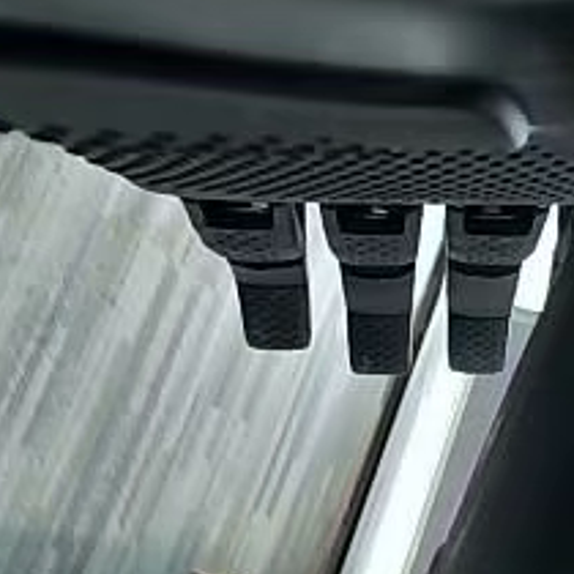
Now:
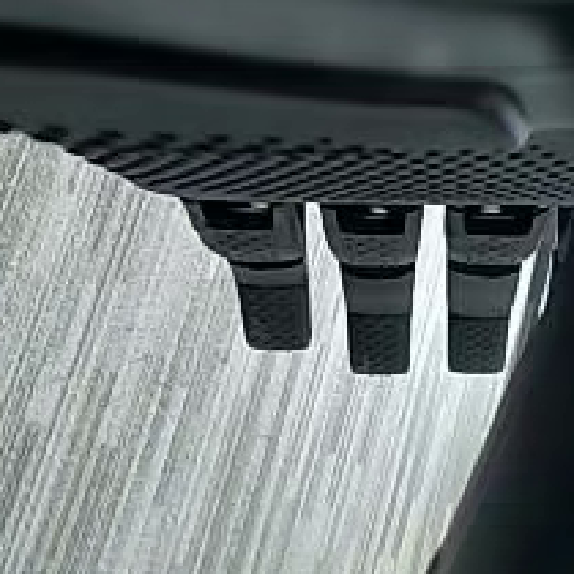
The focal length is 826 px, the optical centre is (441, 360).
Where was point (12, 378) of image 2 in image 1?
out of view
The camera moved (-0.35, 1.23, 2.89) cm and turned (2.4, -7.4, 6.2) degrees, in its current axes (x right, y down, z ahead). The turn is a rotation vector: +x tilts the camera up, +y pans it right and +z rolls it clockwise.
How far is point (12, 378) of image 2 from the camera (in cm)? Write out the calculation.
Same point in image 1: out of view, so can't triangulate
Estimated depth ~ 81.9 cm
